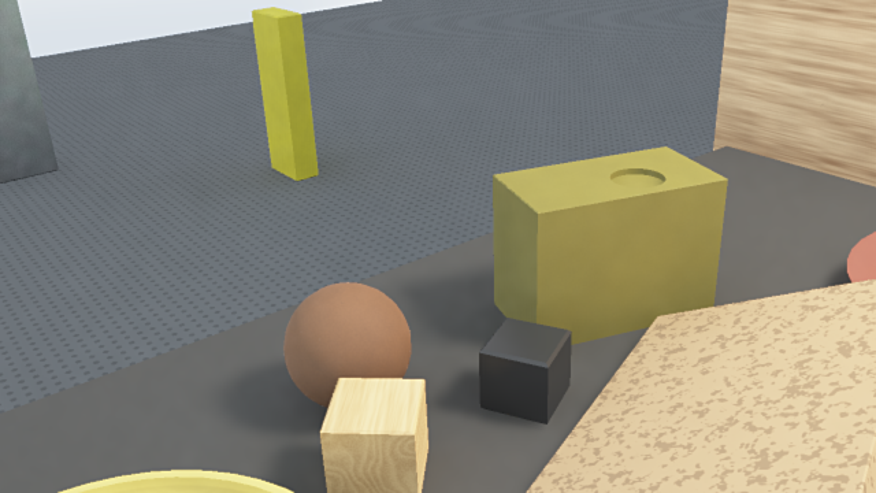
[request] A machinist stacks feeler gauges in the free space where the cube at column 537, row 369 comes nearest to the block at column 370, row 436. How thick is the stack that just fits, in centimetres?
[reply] 3
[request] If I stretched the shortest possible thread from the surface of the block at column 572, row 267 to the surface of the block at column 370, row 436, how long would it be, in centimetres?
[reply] 9
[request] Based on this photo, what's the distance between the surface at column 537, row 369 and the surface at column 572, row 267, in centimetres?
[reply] 7
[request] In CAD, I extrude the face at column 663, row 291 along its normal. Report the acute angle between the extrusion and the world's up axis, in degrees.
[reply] 90
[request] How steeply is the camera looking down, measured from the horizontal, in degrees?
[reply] 25
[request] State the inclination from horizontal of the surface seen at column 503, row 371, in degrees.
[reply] 90
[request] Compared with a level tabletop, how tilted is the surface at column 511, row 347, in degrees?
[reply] 1
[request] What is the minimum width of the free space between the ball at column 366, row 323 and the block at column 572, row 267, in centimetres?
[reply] 7
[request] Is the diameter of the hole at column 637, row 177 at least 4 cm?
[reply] nope
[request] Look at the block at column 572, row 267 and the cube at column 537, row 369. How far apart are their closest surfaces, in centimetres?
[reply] 2
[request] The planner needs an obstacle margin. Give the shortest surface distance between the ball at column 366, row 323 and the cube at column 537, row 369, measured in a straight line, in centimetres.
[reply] 3
